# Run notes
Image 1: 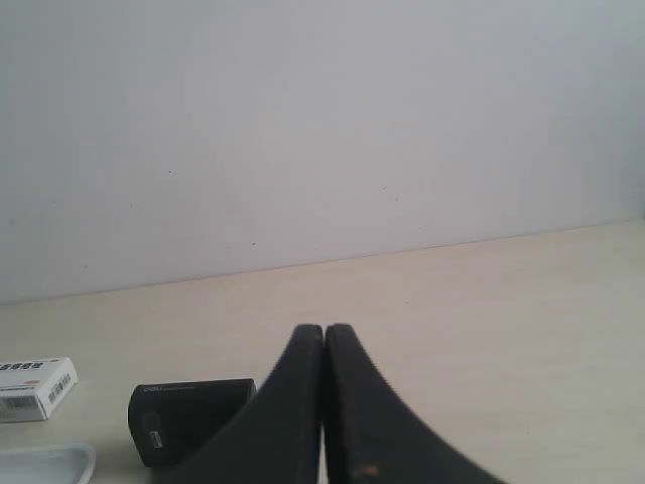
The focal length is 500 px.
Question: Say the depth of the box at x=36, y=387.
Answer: 20 inches

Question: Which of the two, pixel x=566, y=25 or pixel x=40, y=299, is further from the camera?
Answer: pixel x=40, y=299

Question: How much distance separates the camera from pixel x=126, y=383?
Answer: 22 inches

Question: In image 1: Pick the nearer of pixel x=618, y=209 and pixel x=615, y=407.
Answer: pixel x=615, y=407

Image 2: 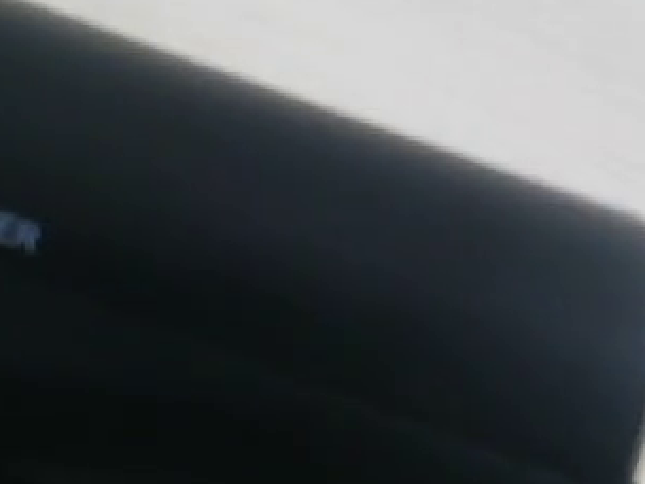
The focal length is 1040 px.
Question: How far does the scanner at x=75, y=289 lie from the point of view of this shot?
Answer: 3 inches

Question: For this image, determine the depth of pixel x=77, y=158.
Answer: 3 inches

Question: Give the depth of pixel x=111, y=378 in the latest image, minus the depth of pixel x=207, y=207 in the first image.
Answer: -25 inches

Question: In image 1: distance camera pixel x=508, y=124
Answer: 26 inches

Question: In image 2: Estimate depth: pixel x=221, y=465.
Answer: 3 inches

